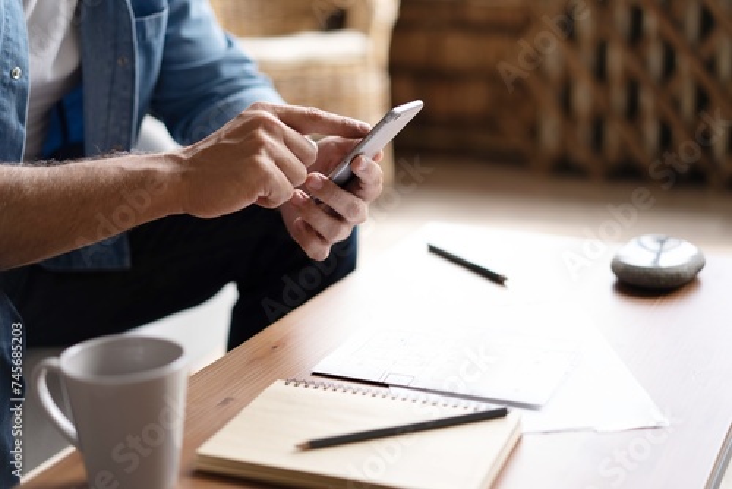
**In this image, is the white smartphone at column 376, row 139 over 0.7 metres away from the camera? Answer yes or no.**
yes

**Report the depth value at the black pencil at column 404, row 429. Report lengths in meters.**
about 1.23 metres

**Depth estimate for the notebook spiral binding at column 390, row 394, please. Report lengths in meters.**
about 1.30 metres

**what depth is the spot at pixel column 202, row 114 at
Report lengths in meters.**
about 1.77 metres

